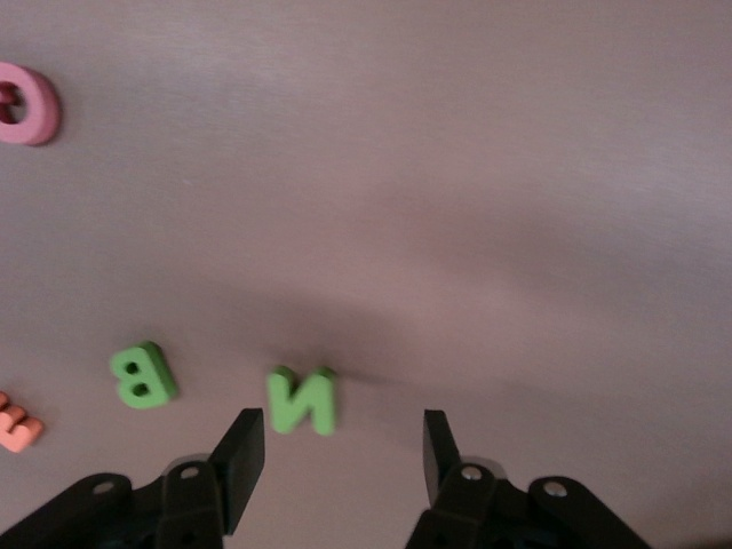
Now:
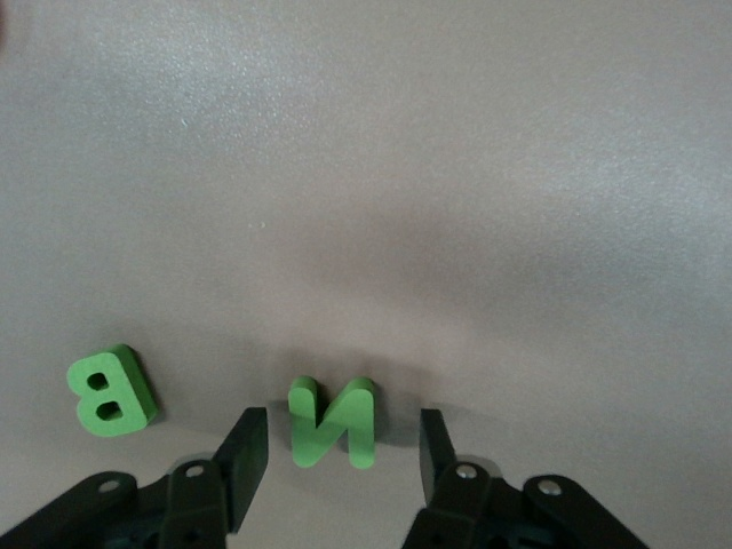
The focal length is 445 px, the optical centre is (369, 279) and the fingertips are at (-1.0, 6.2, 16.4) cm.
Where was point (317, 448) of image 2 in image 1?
[291, 420]
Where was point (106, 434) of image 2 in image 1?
[139, 406]
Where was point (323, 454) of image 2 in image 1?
[296, 424]
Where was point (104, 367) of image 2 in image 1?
[136, 358]
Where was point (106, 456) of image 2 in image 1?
[138, 424]
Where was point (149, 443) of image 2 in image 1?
[170, 414]
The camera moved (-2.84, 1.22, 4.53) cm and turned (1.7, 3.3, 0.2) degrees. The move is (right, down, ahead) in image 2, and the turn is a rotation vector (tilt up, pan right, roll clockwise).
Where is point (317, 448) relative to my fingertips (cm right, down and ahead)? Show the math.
Match in image 1: (291, 420)
Lens distortion: small
With the camera's turn undone = (291, 420) rotated by (-1.7, -3.3, -0.2) degrees = (264, 437)
Parallax in x = 264 − 317 = -53 px
Pixels from centre = 264 − 369 = -105 px
Depth = (focal length × move right − pixels from centre × move ahead) / parallax = (445 × (-2.84) − (-105) × 4.53) / (-53) = (-1263.8 − (-475.65)) / (-53) = -788.15 / (-53) = 14.9 cm
Right of the camera = (x − centre x) × depth / focal length = (317 − 369) × 14.9 / 445 = -1.7 cm
Down from the camera = (y − centre y) × depth / focal length = (448 − 279) × 14.9 / 445 = 5.7 cm
From the fingertips = (right, down, depth) − fingertips = (-1.7, 5.7, 14.9) − (-1.0, 6.2, 16.4) = (-0.7, -0.5, -1.5) cm
Between the fingers? yes
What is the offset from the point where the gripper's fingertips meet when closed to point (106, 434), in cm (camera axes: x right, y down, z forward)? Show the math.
Match in image 1: (139, 406)
Lens distortion: small
With the camera's turn undone = (139, 406) rotated by (-1.7, -3.3, -0.2) degrees = (104, 426)
Parallax in y = 426 − 434 = -8 px, too small to triangulate
Depth by eye ≈ 16.0 cm
Right of the camera = (x − centre x) × depth / focal length = (106 − 369) × 16.0 / 445 = -9.5 cm
Down from the camera = (y − centre y) × depth / focal length = (434 − 279) × 16.0 / 445 = 5.6 cm
From the fingertips = (right, down, depth) − fingertips = (-9.5, 5.6, 16.0) − (-1.0, 6.2, 16.4) = (-8.5, -0.6, -0.4) cm
Between the fingers? no
